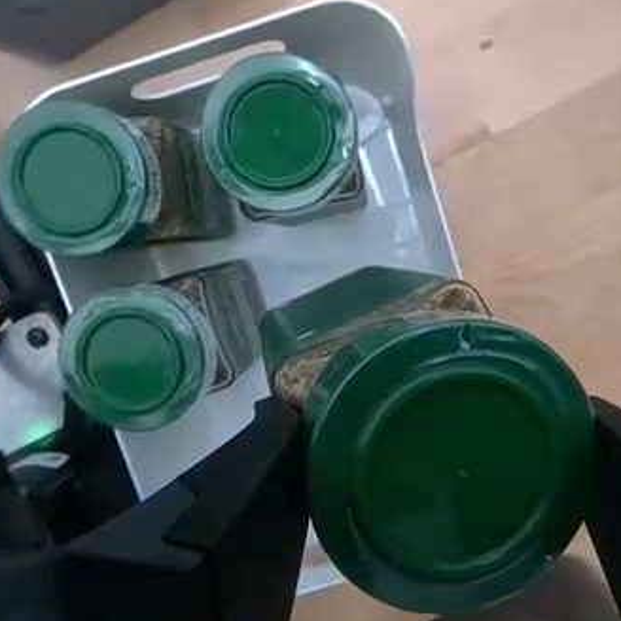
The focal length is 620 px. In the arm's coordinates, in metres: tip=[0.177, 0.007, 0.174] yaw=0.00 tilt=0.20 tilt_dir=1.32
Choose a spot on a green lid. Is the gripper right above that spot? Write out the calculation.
Green lid: at (451, 459)
Spot straight below the gripper: (434, 431)
Gap right in the picture: about -0.001 m
Gap up in the picture: about 0.003 m
Picture right, in the arm's axes = (cos(yaw), sin(yaw)) = (cos(0.00), sin(0.00)) = (1.000, 0.000)
Picture up, in the arm's axes = (-sin(yaw), cos(yaw)) = (0.000, 1.000)
Move = gap right * picture right + gap up * picture up = -0.001 * (1.000, 0.000) + 0.003 * (0.000, 1.000) = (-0.001, 0.003) m
New position = tip + move = (0.177, 0.007) + (-0.001, 0.003) = (0.176, 0.010) m
Length of the move = sqrt((-0.001)^2 + 0.003^2) = 0.003 m
Lined up (within 0.02 m)? 0.003 < 0.02, so yes
